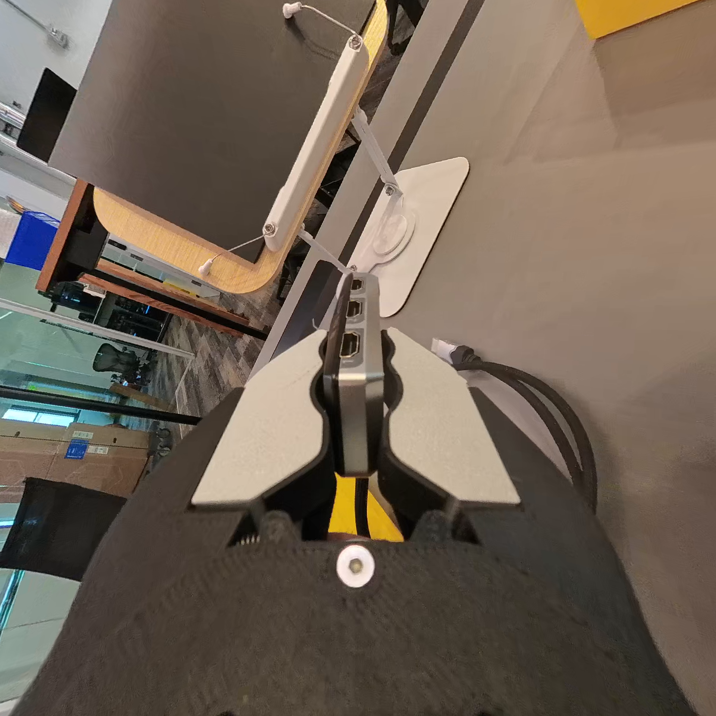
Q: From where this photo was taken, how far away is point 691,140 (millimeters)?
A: 219 millimeters
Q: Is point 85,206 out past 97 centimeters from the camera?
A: yes
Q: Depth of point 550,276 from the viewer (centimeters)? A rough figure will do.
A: 26 centimeters
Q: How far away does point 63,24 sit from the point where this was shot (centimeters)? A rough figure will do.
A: 281 centimeters
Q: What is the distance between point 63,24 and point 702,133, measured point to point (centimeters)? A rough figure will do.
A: 494 centimeters
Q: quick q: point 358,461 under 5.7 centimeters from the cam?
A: no
